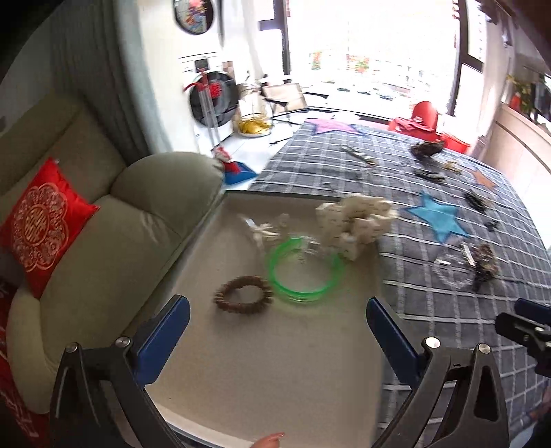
If you stretched a string from point 173,320 straight to point 248,143, how long would it be in mm? Reply in plain English.
Answer: The distance separating point 173,320 and point 248,143 is roughly 1905 mm.
Is the camera closer to point 248,143 than to point 311,233?
Answer: No.
What depth would a depth sensor at the camera report for point 179,360 in mm? Reply in plain English.
Answer: From the lens, point 179,360 is about 166 mm away.
